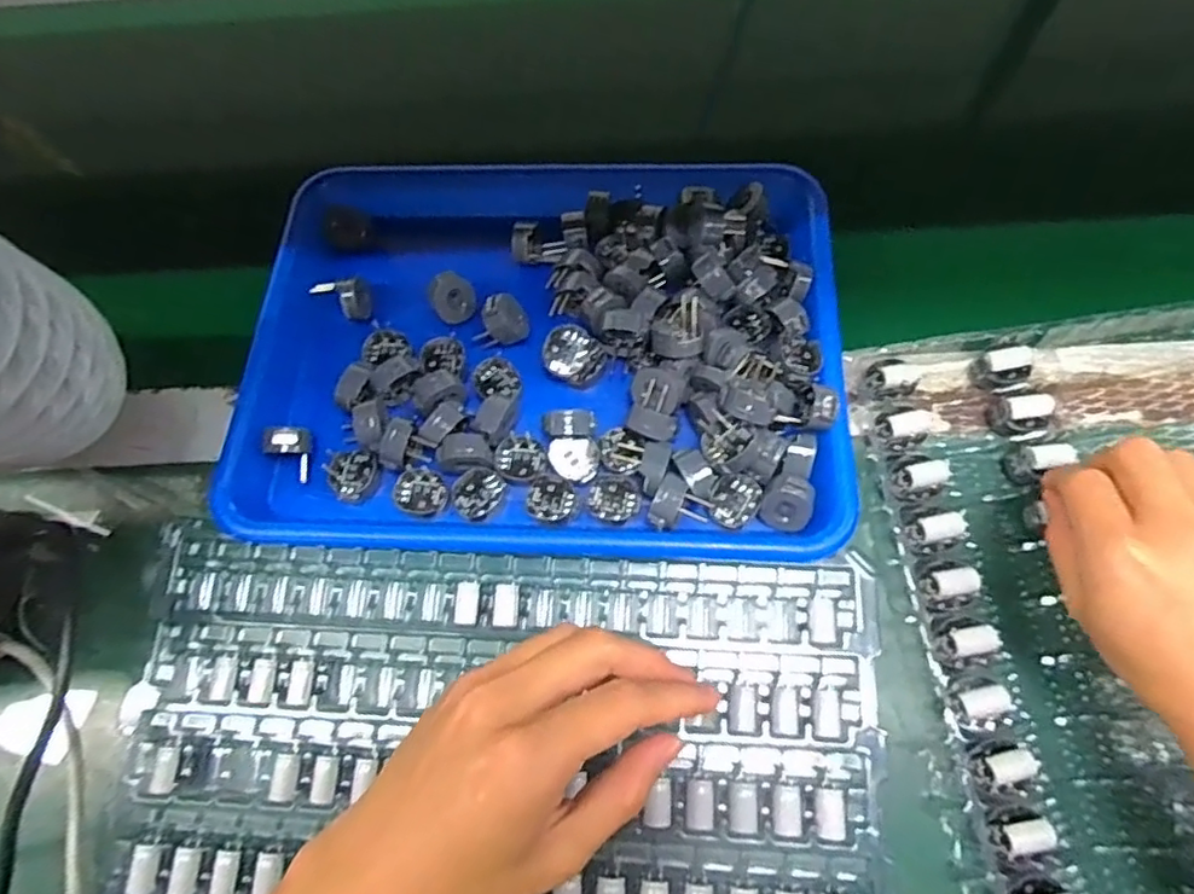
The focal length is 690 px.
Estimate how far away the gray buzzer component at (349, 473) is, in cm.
37.1
